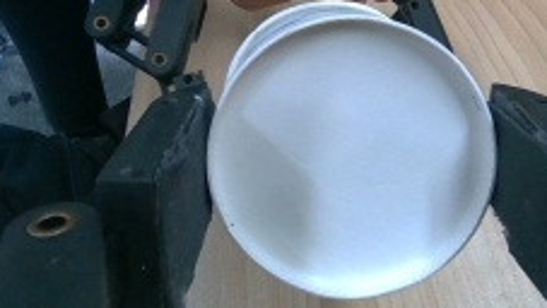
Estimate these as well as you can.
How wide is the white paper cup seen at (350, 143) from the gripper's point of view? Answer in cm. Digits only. 4.9
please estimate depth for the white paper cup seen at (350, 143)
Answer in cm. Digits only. 9.1
